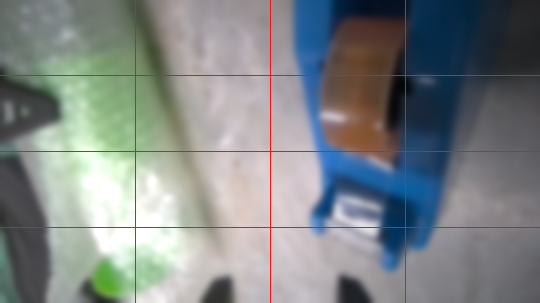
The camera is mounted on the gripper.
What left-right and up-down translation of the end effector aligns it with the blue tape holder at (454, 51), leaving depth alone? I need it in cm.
right by 4.4; up by 6.4
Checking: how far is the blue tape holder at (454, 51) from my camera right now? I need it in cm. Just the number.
8.1
